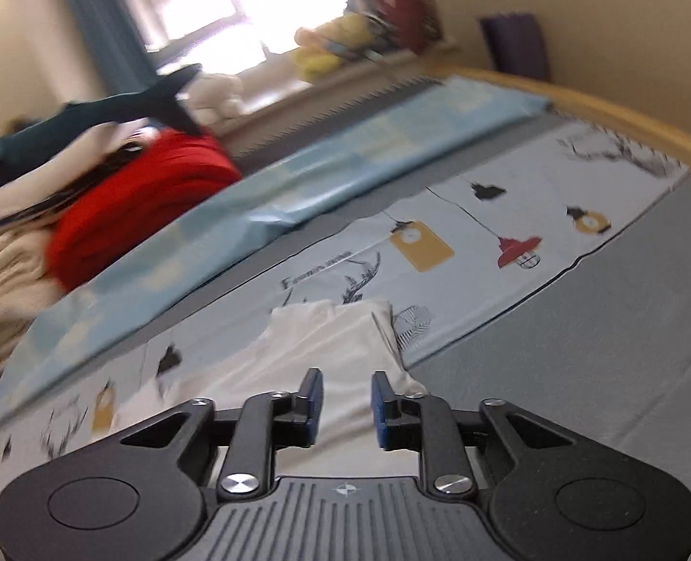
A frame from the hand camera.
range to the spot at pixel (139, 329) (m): 0.664
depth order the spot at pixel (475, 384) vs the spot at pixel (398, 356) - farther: spot at pixel (398, 356)
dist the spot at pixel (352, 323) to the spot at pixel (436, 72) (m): 1.251
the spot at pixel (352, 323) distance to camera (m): 0.443
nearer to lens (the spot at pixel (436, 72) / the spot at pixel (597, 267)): spot at pixel (597, 267)
